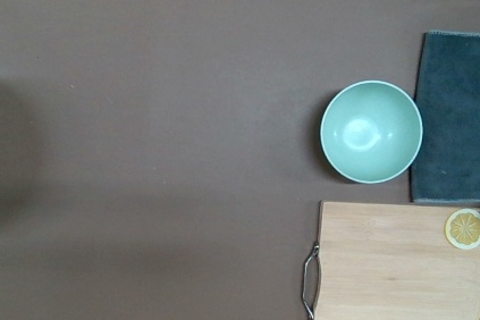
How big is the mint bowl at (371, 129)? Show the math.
Real span ≈ 13.4 cm
Edge pixels: (371, 81), (371, 183)
Span in the image = 183 − 81 = 102 px
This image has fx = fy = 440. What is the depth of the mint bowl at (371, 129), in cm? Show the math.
Depth = focal length × real span / span in the image = 440 × 13.4 / 102 = 57.8 cm
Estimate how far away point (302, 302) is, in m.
0.636
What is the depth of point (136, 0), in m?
0.608
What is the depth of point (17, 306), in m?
0.643
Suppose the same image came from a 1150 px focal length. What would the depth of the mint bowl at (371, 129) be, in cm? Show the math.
Depth = focal length × real span / span in the image = 1150 × 13.4 / 102 = 151.1 cm
